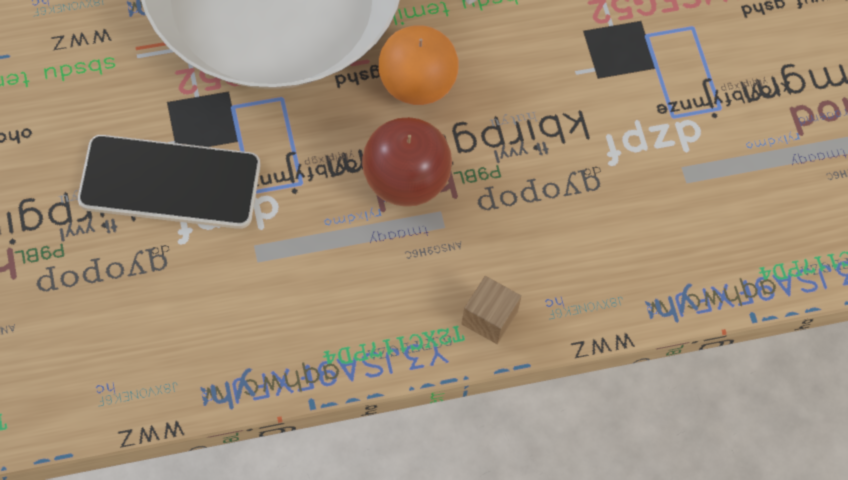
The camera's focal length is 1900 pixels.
Q: What's the camera depth reading for the block at 491,309?
A. 1.05m
B. 0.70m
C. 1.60m
D. 0.46m
A: C.
Q: How far apart, point to point, are the block at 491,309 and the phone at 169,181?
A. 0.16m
B. 0.31m
C. 0.09m
A: B.
Q: Depth check: is the point at 401,467 in front of the point at 147,451 from the camera's point of view?
A. No
B. Yes
A: A.
Q: From where this photo was taken, how far away is the phone at 169,181?
A. 0.87m
B. 1.67m
C. 0.24m
D. 0.46m
A: B.
Q: The point at 200,149 closer than 1.2m to the lens?
A. Yes
B. No
A: B.
Q: How far would I have to move to get from the point at 200,149 to the point at 482,443 in a straight line?
A. 0.66m
B. 0.93m
A: B.
